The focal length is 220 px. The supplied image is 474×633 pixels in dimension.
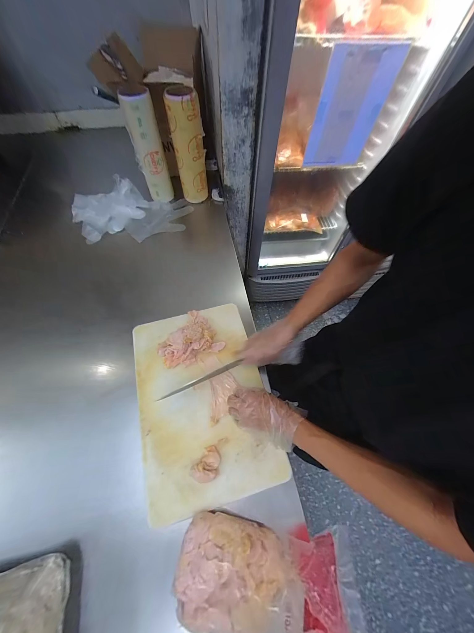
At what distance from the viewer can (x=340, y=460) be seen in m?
0.352

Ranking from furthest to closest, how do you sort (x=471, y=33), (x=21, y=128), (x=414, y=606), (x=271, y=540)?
(x=21, y=128), (x=414, y=606), (x=471, y=33), (x=271, y=540)

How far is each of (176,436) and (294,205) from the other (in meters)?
1.216

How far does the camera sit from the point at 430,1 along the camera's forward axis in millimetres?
568

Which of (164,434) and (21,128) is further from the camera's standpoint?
(21,128)

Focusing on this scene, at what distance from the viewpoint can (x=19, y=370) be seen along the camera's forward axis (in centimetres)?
66.8

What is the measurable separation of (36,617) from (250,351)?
0.521 meters

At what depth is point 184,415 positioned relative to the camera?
0.513m

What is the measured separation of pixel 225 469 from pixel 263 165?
1056 mm

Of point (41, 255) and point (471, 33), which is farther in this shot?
point (41, 255)

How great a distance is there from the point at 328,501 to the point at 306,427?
3.515 feet

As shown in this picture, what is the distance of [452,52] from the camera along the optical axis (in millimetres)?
585

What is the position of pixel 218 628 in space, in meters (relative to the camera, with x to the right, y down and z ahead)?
(-0.029, 0.496, 0.352)

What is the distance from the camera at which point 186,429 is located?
1.643 ft

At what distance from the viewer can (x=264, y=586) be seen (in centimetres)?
37.9

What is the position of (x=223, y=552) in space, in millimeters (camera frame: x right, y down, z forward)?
(-23, 405, 380)

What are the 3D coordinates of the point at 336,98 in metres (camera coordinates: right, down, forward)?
(0.288, -0.632, 0.642)

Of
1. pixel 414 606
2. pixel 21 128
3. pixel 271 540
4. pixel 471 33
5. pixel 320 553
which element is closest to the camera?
pixel 320 553

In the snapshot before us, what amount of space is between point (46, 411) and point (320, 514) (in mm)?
1271

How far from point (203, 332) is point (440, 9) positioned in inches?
42.10

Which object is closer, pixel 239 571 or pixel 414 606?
pixel 239 571

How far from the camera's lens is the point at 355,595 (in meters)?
0.379

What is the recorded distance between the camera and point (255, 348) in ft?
1.652
